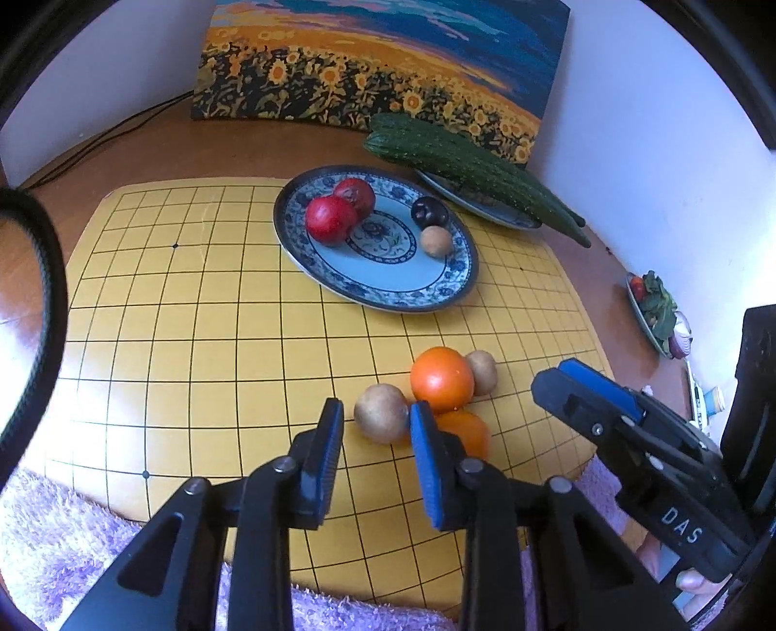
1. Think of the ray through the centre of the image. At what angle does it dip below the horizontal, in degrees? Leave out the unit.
51
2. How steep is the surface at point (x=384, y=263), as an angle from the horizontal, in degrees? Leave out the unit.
1
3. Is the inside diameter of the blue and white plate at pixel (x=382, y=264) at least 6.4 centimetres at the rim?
Yes.
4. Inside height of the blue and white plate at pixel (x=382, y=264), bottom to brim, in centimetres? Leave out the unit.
1.2
